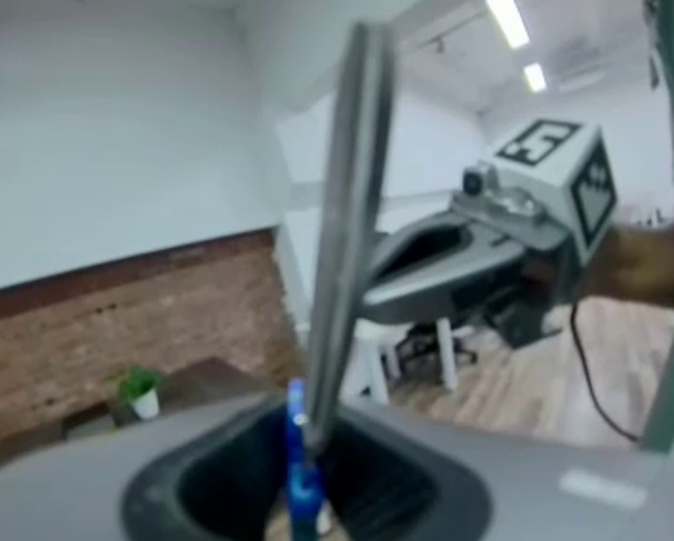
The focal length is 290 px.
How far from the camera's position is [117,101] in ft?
3.444

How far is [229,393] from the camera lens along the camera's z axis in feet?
3.369

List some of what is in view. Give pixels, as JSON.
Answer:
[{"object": "grey blades", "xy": [345, 204]}, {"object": "blue handle", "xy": [299, 492]}]

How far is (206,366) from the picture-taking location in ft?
4.387

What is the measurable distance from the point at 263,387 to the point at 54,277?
3.565 feet

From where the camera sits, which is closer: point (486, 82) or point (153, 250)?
point (153, 250)

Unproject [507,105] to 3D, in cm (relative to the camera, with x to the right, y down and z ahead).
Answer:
(318.8, -292.6, 447.9)

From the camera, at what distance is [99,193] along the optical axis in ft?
3.313

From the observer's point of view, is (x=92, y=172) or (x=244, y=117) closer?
(x=92, y=172)

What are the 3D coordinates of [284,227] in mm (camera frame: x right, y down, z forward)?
(-318, -262, 1714)

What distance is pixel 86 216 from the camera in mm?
969

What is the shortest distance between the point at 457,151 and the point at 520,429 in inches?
153.28

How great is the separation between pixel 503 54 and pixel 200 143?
4161 mm

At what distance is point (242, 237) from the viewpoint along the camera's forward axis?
1672 mm

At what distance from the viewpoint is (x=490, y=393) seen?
5.730 feet

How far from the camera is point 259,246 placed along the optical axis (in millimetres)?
1753

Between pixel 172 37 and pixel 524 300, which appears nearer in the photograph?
pixel 524 300
